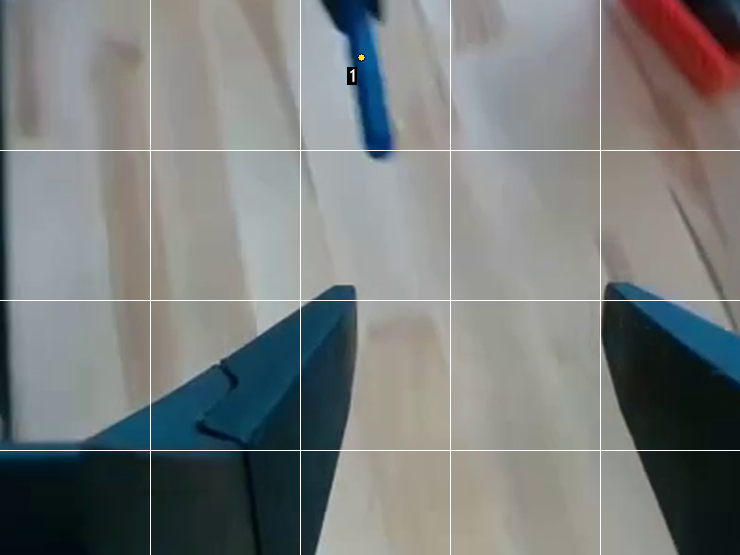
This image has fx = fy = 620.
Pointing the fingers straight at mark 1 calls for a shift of 1.4 inches left and 1.2 inches up.
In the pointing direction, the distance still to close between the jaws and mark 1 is 4.9 inches.
